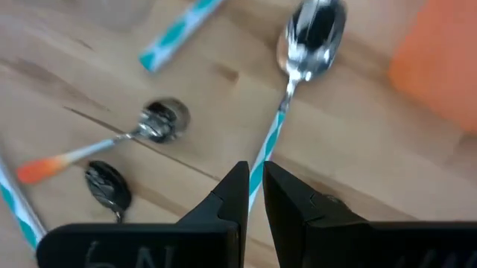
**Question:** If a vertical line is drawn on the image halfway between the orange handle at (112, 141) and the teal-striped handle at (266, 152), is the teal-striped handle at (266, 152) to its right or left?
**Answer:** Right

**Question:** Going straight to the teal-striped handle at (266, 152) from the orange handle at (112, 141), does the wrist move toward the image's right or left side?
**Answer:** Right

